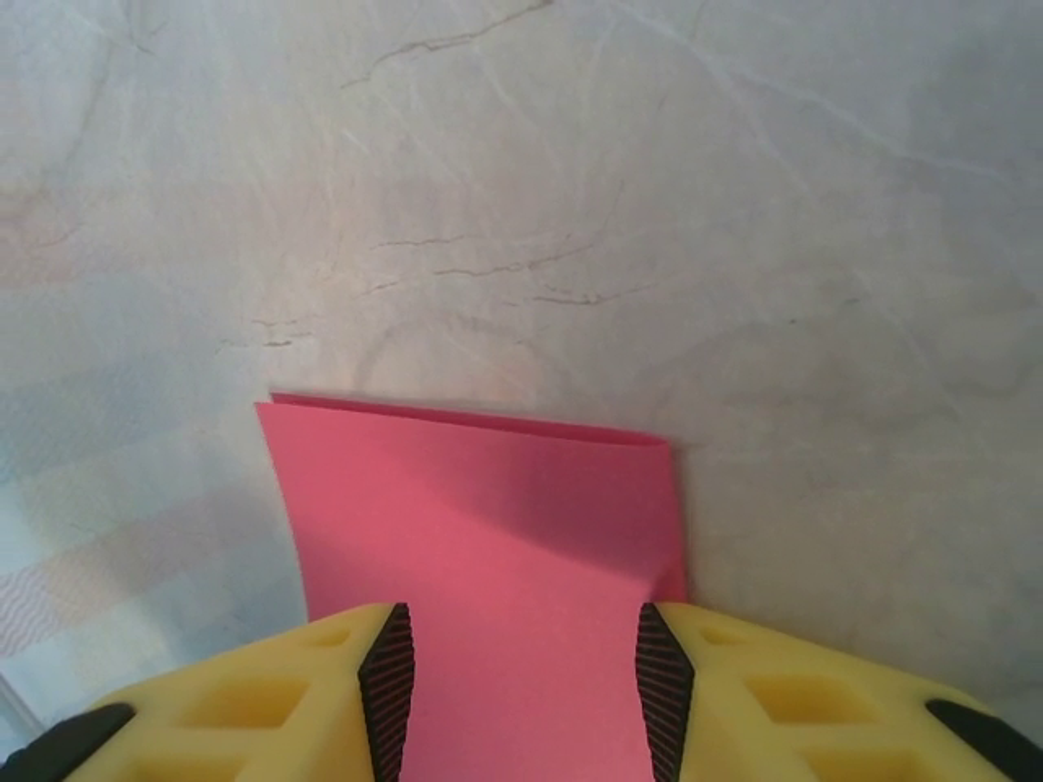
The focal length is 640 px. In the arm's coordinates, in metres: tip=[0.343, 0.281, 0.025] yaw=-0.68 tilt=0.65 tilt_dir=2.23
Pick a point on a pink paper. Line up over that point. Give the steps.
Pink paper: at (527, 536)
Where the gripper would land: (567, 594)
Offset right in the image ≈ -0.007 m
Offset up in the image ≈ 0.009 m
Image right, in the arm's axes = (cos(yaw), sin(yaw)) = (cos(-0.68), sin(-0.68)) = (0.778, -0.629)
Image up, in the arm's axes = (-sin(yaw), cos(yaw)) = (0.629, 0.778)
Move = offset right · image right + offset up · image up = -0.007 · (0.778, -0.629) + 0.009 · (0.629, 0.778) = (0.000, 0.011) m
Target = tip + move = (0.343, 0.281) + (0.000, 0.011) = (0.343, 0.292) m
Distance to move = √(0.000² + 0.011²) = 0.011 m
Lined up before the move (within 0.02 m)? 0.011 < 0.02, so yes
